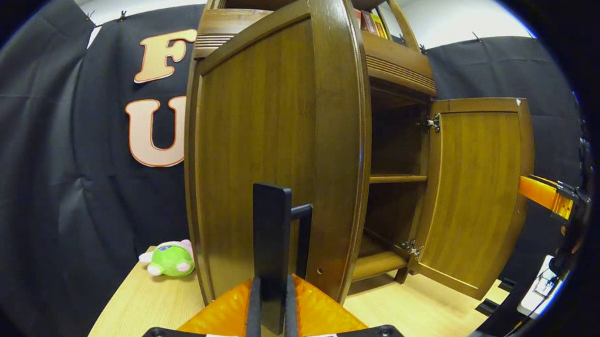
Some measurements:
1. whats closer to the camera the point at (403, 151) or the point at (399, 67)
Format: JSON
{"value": "point at (399, 67)"}
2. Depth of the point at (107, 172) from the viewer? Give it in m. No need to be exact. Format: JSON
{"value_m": 0.59}
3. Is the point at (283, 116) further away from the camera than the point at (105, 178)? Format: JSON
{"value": false}
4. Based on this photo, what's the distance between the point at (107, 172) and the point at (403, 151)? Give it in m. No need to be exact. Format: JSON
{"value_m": 1.06}
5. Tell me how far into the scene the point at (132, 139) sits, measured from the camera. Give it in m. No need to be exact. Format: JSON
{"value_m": 0.60}
